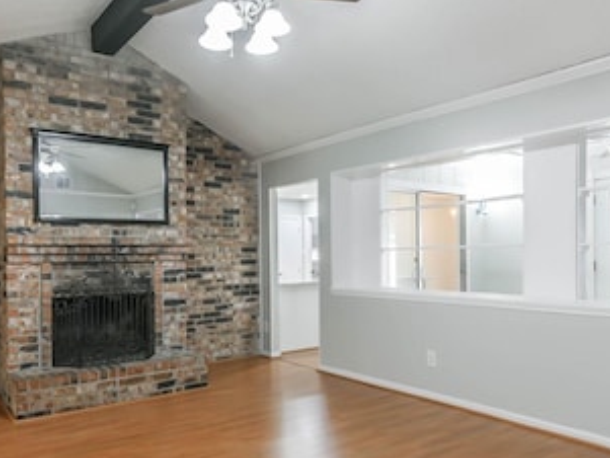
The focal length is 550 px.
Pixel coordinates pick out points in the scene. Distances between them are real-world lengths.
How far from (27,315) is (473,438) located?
3.46m

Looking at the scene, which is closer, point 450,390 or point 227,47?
point 227,47

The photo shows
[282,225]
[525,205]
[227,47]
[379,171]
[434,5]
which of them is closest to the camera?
[227,47]

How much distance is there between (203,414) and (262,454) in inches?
38.4

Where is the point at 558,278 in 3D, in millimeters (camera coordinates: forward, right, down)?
(3803, 1722, 347)

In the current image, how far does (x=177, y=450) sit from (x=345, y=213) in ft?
9.32

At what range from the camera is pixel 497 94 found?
12.9 feet

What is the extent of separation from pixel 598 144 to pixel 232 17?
3.19 meters

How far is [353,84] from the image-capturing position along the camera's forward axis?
438cm

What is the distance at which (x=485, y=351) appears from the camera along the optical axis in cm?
409

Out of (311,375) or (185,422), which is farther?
(311,375)

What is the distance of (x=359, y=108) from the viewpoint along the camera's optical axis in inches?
185

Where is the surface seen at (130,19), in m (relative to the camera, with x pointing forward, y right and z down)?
(3.97, -1.26, -1.50)

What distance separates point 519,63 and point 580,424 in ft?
7.68

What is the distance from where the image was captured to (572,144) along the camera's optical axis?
3.78 meters

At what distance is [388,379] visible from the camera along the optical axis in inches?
190

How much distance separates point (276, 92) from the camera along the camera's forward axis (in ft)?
16.0

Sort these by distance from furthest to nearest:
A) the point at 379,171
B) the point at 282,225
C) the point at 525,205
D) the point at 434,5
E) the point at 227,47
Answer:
1. the point at 282,225
2. the point at 379,171
3. the point at 525,205
4. the point at 434,5
5. the point at 227,47

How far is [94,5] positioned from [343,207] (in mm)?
2750

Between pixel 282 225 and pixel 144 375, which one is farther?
pixel 282 225

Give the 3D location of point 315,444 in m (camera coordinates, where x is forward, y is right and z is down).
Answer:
(3.39, 0.06, 1.36)

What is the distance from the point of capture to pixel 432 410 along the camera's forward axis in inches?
164

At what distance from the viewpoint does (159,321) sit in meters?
5.01
